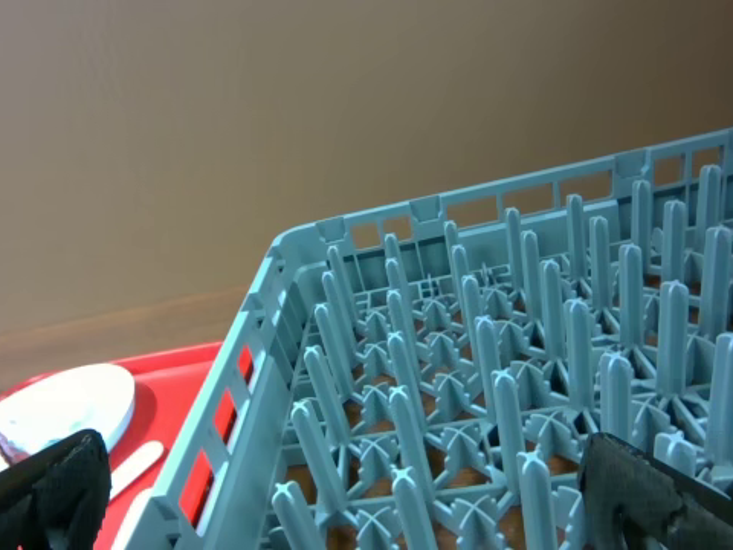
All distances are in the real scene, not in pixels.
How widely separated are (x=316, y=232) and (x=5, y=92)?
413 mm

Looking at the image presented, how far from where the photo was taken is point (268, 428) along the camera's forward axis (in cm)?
33.7

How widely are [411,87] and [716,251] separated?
341mm

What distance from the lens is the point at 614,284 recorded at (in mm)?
419

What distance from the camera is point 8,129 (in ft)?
1.88

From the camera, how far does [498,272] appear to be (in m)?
0.50

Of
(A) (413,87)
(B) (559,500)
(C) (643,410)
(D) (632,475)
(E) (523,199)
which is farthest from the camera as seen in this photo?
(A) (413,87)

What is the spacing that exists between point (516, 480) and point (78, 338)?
0.59 m

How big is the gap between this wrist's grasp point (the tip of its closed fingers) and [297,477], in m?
0.27

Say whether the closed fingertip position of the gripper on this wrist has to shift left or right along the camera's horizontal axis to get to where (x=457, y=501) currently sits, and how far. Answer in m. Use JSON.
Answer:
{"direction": "right", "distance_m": 0.052}

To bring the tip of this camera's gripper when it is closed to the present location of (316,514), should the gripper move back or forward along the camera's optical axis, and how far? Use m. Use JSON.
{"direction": "forward", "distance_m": 0.198}

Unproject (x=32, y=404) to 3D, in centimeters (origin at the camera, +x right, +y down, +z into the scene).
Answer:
(-33.6, 13.0, 48.0)

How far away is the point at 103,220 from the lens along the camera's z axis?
62.1cm

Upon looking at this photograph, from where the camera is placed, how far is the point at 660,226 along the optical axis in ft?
1.54

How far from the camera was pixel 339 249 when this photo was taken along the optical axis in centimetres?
50.1

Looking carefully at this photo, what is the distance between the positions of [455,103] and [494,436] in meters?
0.38

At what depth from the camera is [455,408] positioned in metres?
0.35

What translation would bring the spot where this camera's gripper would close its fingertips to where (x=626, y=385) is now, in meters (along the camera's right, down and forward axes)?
(0.134, 0.020, 0.156)

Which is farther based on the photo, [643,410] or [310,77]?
[310,77]

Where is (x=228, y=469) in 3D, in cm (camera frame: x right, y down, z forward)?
(-7.7, 10.9, 27.4)

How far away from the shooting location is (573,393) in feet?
1.04

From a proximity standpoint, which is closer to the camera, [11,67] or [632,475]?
[632,475]

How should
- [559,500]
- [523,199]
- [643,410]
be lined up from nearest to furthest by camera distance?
[559,500]
[643,410]
[523,199]

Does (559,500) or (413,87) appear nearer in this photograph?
(559,500)

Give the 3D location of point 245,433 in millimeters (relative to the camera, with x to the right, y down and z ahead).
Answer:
(-75, 98, 304)

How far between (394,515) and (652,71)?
0.53 meters

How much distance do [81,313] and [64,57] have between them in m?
0.34
